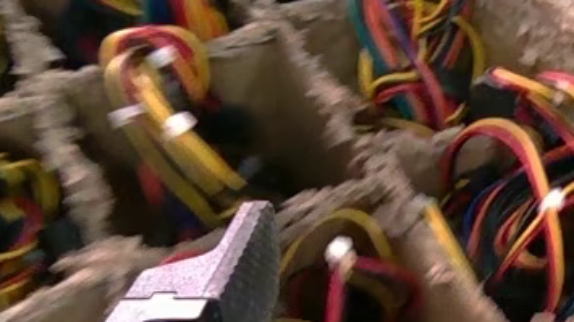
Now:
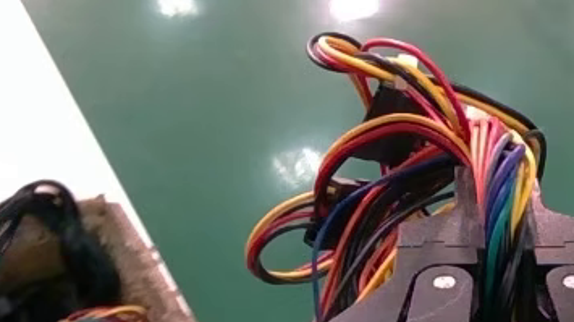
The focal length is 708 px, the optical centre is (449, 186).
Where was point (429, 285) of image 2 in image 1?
moved
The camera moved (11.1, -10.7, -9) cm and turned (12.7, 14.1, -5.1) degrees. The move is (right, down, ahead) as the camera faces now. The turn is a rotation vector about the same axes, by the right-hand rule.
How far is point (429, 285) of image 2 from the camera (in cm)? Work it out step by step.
Same point in image 1: it moved, so can't triangulate
Depth ~ 11.5 cm
